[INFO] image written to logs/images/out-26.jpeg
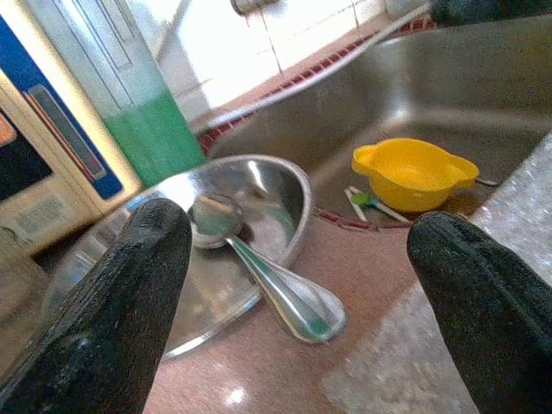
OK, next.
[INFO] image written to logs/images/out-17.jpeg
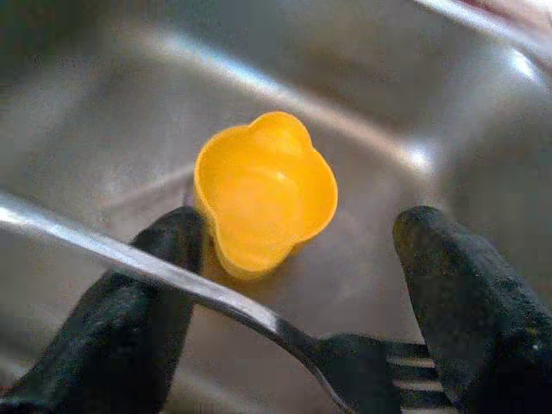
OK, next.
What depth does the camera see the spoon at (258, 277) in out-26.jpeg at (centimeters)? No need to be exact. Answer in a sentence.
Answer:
The range from the camera to the spoon at (258, 277) in out-26.jpeg is 14 centimeters.
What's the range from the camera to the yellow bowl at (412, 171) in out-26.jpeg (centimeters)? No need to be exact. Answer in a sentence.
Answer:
Looking through the camera, the yellow bowl at (412, 171) in out-26.jpeg is about 43 centimeters away.
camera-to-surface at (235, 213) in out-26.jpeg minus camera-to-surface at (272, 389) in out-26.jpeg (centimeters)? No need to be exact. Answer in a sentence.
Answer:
The surface at (235, 213) in out-26.jpeg is more remote from the camera than the surface at (272, 389) in out-26.jpeg by 9 centimeters.
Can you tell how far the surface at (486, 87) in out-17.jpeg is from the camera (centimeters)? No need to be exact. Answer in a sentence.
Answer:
The surface at (486, 87) in out-17.jpeg appears at a camera distance of 27 centimeters.
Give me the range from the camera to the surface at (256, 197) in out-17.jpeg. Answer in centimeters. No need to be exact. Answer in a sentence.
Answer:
The scene depth at the surface at (256, 197) in out-17.jpeg is 25 centimeters.
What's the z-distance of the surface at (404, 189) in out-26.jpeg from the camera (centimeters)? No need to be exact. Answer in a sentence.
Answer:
The surface at (404, 189) in out-26.jpeg lies at roughly 39 centimeters from the camera.
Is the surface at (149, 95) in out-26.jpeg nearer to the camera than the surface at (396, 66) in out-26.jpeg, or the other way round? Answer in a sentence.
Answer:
Between the surface at (396, 66) in out-26.jpeg and the surface at (149, 95) in out-26.jpeg, the lens is nearest to the surface at (149, 95) in out-26.jpeg.
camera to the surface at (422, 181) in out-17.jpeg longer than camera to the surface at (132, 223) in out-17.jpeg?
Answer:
yes
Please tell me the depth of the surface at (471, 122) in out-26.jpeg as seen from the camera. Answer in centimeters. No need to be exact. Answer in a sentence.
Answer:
Relative to the camera, the surface at (471, 122) in out-26.jpeg sits at a depth of 50 centimeters.
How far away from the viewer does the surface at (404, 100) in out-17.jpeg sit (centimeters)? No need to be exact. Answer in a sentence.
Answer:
Seen from the camera, the surface at (404, 100) in out-17.jpeg lies at a depth of 31 centimeters.
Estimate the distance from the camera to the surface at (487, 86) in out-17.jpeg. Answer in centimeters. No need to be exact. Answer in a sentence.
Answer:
From the lens, the surface at (487, 86) in out-17.jpeg is about 27 centimeters away.
